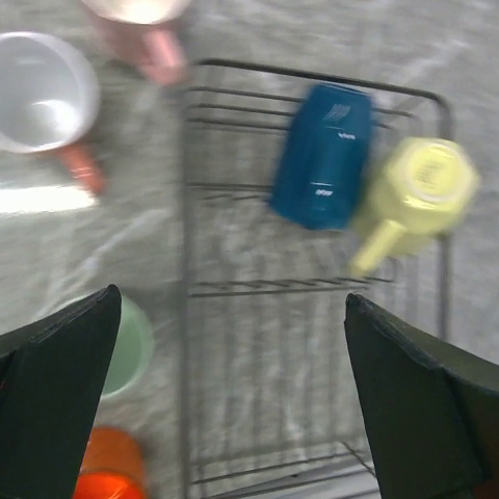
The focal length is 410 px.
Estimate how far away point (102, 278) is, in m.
0.39
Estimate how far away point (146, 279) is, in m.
0.41
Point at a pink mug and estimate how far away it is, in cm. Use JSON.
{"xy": [135, 28], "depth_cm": 29.4}
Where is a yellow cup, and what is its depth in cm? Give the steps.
Location: (419, 194)
Edges: (352, 272), (460, 147)
Size in pixels = sqrt((460 - 352)**2 + (272 - 147)**2) = 165 px
Real size ~ 12.7 cm
Distance from the camera = focal length * real size / size in pixels = 410 * 12.7 / 165 = 31.6 cm
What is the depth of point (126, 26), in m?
0.29
